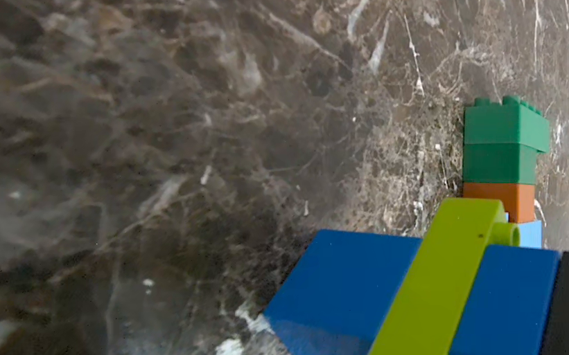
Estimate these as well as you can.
distance camera the dark-blue brick at pixel (343, 306)
No need to be exact.

5 in

When you look at this picture and think about how far things are from the camera, which would you say is nearer, the lime brick at pixel (430, 328) or pixel (224, 228)?

the lime brick at pixel (430, 328)

If I'm looking through this camera, how far away is pixel (129, 153)? No need to be exact.

4 in

